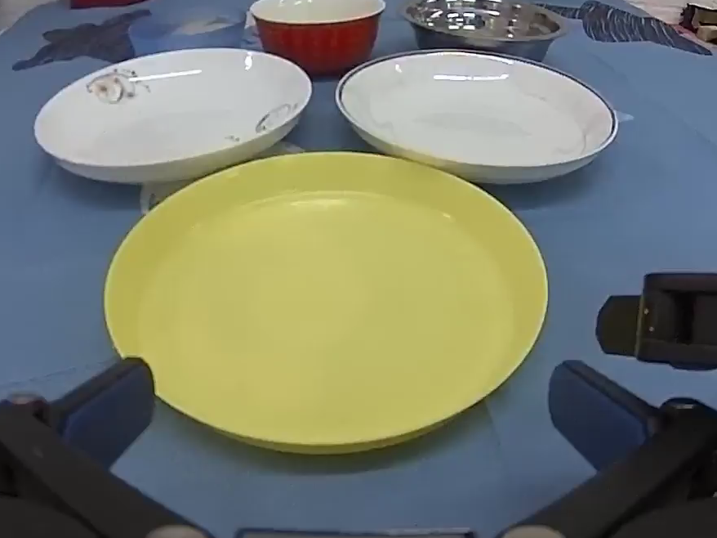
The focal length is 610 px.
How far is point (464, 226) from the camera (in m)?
0.293
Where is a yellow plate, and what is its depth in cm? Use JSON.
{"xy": [327, 299], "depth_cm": 25.6}
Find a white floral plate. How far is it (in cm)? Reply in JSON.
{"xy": [172, 111], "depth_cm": 41.0}
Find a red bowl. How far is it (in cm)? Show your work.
Position in the image: (319, 29)
Endpoints: (256, 33), (377, 33)
Size in the image = 377 - 256 = 121 px
Actual size ≈ 9.3 cm
Distance from the camera = focal length × actual size / size in the image = 610 × 9.3 / 121 = 46.9 cm
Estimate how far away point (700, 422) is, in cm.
8.3
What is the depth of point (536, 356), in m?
0.231
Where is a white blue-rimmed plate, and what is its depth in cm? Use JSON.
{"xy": [476, 115], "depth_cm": 40.5}
